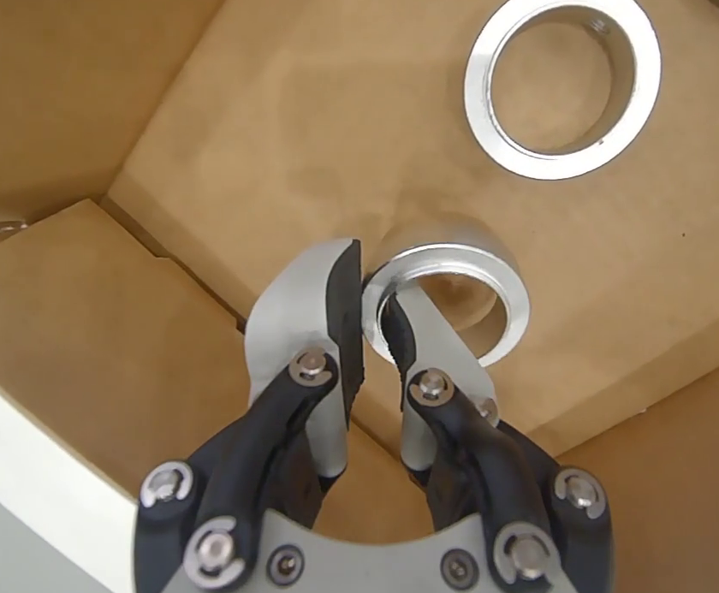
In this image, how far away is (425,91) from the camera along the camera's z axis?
0.120 metres

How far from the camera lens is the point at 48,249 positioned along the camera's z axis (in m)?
0.136

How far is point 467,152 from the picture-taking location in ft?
0.409

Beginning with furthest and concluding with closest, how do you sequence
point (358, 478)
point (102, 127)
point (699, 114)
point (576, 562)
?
point (358, 478) > point (102, 127) > point (699, 114) > point (576, 562)

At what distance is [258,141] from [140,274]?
0.065 meters

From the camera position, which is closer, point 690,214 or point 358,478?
point 690,214

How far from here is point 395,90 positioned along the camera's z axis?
0.122 m

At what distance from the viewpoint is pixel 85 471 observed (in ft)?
0.798

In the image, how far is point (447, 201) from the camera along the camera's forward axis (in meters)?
0.132

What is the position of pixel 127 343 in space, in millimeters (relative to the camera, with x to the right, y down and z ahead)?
(-78, 16, 138)

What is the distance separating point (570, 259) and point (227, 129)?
0.123 m

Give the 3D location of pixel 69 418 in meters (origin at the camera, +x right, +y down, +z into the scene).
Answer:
(-0.085, 0.036, 0.120)

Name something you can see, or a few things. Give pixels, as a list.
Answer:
- metal ring [513, 304]

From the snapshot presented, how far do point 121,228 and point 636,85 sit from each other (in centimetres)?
17.1

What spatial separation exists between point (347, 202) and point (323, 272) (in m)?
0.058

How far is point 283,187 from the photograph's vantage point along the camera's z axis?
0.466ft

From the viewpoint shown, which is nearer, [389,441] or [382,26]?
[382,26]

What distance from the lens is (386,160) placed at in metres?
0.131
